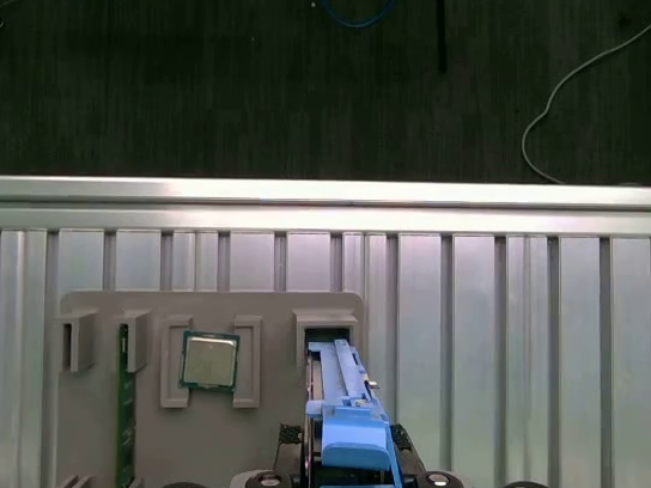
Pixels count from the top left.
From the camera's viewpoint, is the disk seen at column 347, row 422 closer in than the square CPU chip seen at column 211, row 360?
Yes.
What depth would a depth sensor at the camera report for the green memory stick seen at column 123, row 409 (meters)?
0.296
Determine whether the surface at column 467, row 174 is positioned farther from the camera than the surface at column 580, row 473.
Yes.
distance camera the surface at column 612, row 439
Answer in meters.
0.344
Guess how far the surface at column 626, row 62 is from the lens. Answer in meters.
1.243
